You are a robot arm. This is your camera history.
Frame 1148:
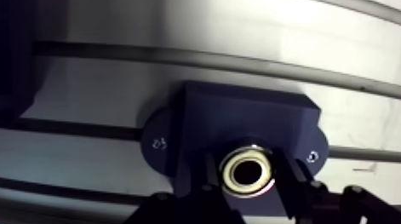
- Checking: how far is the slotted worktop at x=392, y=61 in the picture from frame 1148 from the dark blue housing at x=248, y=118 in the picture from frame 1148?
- Approximately 11.1 cm.
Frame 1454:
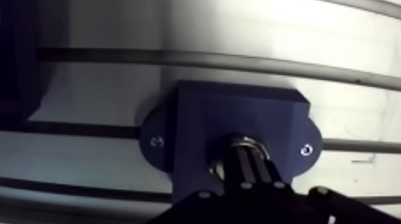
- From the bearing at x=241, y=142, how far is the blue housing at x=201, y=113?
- roughly 2.7 cm
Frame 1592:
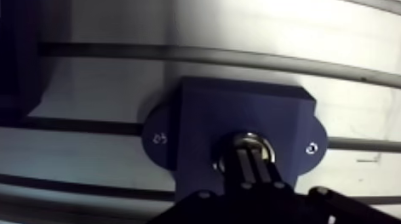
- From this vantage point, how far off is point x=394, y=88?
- Maybe 19.8 cm.
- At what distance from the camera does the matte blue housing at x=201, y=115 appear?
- Close to 17.4 cm.
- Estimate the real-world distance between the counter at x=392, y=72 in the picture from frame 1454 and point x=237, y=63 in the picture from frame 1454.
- About 11.1 cm apart.
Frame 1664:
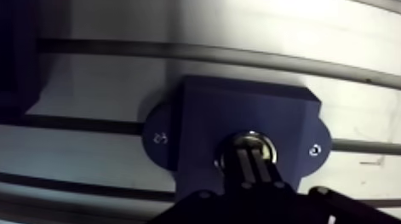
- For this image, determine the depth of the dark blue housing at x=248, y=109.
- Depth: 17.0 cm.
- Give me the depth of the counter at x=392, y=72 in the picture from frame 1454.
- About 19.7 cm from the camera.
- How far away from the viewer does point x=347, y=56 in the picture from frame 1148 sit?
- 18.6 cm or so.
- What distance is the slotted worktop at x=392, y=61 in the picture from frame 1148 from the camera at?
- Roughly 18.9 cm.
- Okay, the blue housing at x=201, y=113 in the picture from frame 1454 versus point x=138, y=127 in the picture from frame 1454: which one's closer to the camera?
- The blue housing at x=201, y=113 in the picture from frame 1454 sits closer.
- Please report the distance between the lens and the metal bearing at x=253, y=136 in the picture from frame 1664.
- That's 17.4 cm.
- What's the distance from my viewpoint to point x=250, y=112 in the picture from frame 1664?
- The camera is 17.1 cm from point x=250, y=112 in the picture from frame 1664.
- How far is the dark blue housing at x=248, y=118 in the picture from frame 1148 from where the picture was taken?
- That's 17.1 cm.
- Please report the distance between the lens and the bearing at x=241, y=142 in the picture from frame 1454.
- Somewhere near 18.0 cm.
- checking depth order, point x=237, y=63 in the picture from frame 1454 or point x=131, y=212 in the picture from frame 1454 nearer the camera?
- That would be point x=237, y=63 in the picture from frame 1454.
